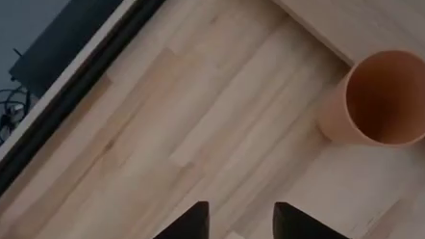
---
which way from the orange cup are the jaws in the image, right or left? left
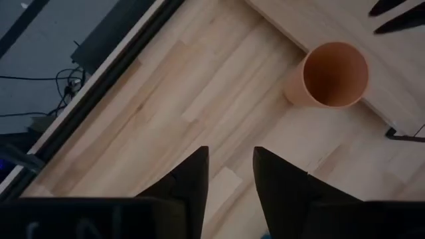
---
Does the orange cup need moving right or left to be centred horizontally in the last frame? left
